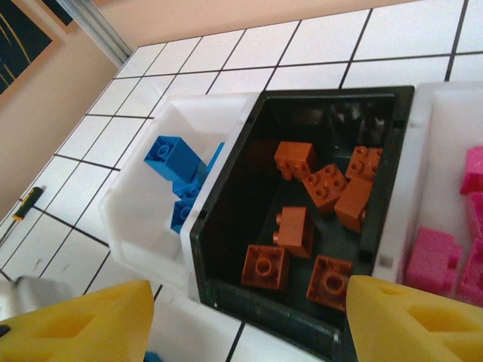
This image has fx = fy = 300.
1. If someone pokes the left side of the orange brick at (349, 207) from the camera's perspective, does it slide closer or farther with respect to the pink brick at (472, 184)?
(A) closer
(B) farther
A
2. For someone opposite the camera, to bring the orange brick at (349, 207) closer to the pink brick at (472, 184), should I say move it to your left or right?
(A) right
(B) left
B
